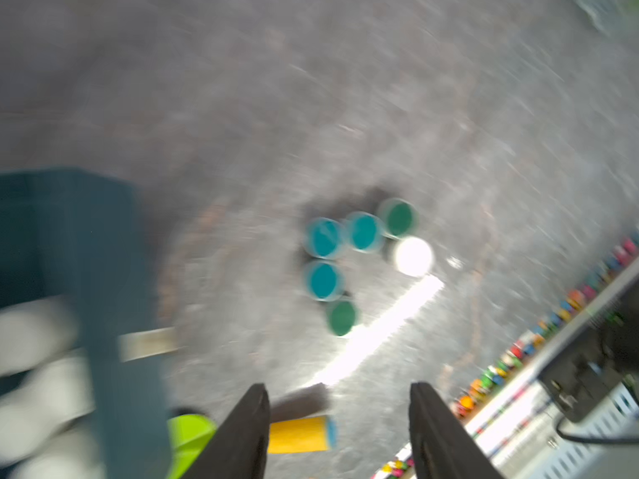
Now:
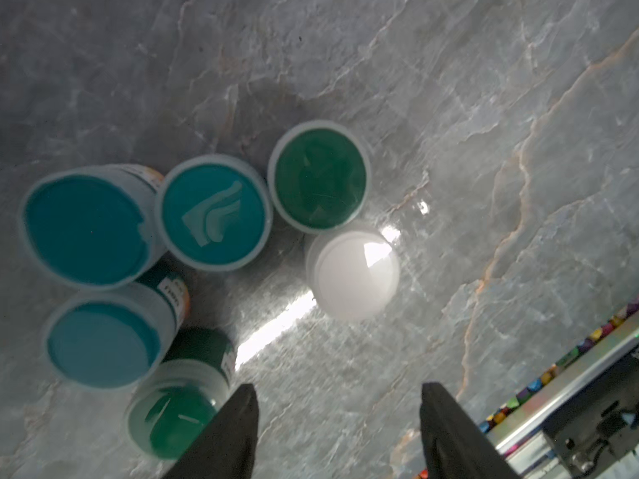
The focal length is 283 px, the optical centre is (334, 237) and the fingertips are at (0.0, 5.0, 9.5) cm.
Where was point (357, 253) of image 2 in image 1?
[412, 246]
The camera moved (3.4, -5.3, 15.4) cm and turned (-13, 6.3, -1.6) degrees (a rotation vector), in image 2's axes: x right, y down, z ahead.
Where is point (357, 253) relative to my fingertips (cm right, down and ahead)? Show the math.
In image 1: (412, 246)
Lens distortion: small
Corrected for the turn = (412, 246) rotated by (13, -6.3, 1.6) degrees = (381, 183)
Disparity in y = 183 - 253 = -70 px
Pixels from centre = 183 - 237 = -54 px
Depth = (focal length × move down - pixels from centre × move ahead) / disparity = (283 × (-5.3) - (-54) × 15.4) / (-70) = (-1499.9 - (-831.6)) / (-70) = -668.3 / (-70) = 9.5 cm
Right of the camera = (x - centre x) × depth / focal length = (357 - 334) × 9.5 / 283 = 0.8 cm
Down from the camera = (y - centre y) × depth / focal length = (253 - 237) × 9.5 / 283 = 0.5 cm
Offset = (right, down, depth) - fingertips = (0.8, 0.5, 9.5) - (0.0, 5.0, 9.5) = (0.8, -4.5, 0.0) cm
If I closed now, would that point be between the fingertips? no
